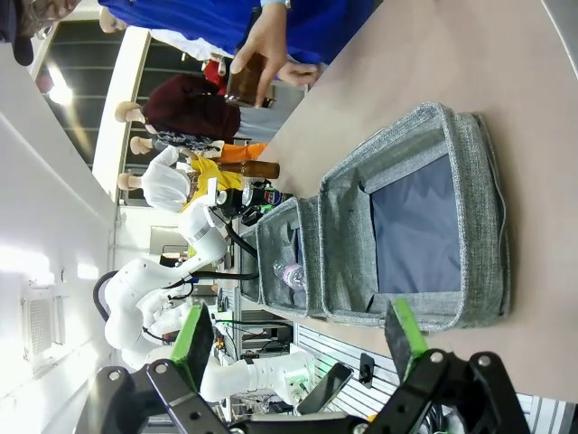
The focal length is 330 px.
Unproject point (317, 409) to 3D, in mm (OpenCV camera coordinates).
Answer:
(63, 427, 669)

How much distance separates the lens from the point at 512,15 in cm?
24.3

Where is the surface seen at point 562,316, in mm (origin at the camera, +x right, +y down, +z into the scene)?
(244, 83, 211)

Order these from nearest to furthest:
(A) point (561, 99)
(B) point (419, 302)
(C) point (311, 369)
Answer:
(A) point (561, 99), (B) point (419, 302), (C) point (311, 369)

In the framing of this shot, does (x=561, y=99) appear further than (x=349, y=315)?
No

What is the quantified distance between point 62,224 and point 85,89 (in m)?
2.974

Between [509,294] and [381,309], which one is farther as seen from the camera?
[381,309]

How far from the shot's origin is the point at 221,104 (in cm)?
211.5

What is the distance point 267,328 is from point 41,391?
226.5cm

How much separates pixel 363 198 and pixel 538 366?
367mm

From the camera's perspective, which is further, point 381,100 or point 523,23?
point 381,100

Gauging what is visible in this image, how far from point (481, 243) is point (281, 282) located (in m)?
0.609

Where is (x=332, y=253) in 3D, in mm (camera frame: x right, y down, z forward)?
(69, 48, 522)

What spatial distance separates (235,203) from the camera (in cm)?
90.4

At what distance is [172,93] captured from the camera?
6.465 ft

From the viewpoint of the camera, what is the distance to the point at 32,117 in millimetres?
2165

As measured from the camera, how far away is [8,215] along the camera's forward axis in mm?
1904

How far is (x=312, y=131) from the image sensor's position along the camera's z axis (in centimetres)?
78.2

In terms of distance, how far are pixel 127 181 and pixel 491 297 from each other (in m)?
2.777

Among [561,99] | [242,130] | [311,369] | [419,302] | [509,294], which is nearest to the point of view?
[561,99]

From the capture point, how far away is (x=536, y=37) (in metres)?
0.223

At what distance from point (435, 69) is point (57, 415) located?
378.9 cm

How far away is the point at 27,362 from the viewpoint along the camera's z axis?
1972 mm
